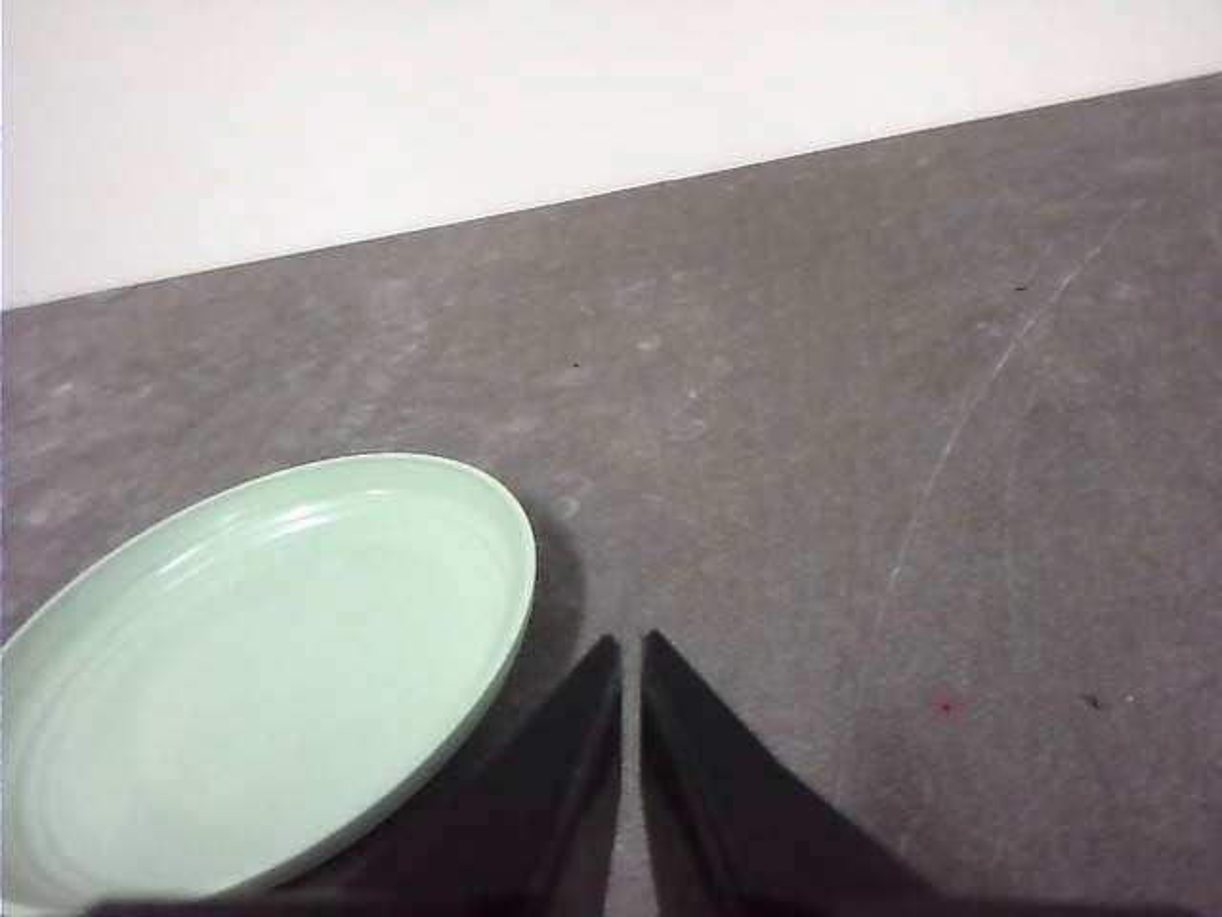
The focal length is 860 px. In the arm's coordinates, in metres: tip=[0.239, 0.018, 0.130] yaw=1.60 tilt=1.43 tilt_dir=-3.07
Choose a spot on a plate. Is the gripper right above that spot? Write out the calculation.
Plate: pixel (252, 679)
Going straight down, the gripper lands: below the picture
Offset right in the picture: about -0.165 m
Offset up in the picture: about 0.137 m
Picture right, in the arm's axes = (cos(yaw), sin(yaw)) = (cos(1.60), sin(1.60)) = (-0.029, 1.000)
Picture up, in the arm's axes = (-sin(yaw), cos(yaw)) = (-1.000, -0.029)
Move = offset right * picture right + offset up * picture up = -0.165 * (-0.029, 1.000) + 0.137 * (-1.000, -0.029) = (-0.132, -0.169) m
Goal = tip + move = (0.239, 0.018) + (-0.132, -0.169) = (0.107, -0.151) m
Length of the move = sqrt((-0.132)^2 + (-0.169)^2) = 0.214 m
Lined up (within 0.02 m)? 0.214 >= 0.02, so no
